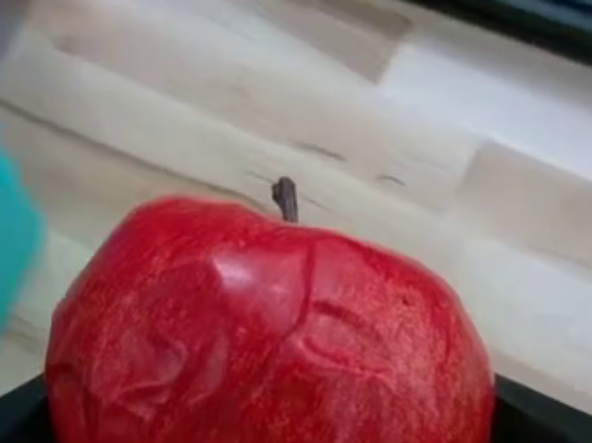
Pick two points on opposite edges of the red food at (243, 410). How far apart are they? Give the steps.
Real span ≈ 6.5 cm
Endpoints: (52, 410), (490, 410)
Span in the image = 490 − 52 = 438 px
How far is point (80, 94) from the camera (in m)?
0.299
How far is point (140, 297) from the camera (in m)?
0.082
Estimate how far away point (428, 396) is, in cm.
7.6
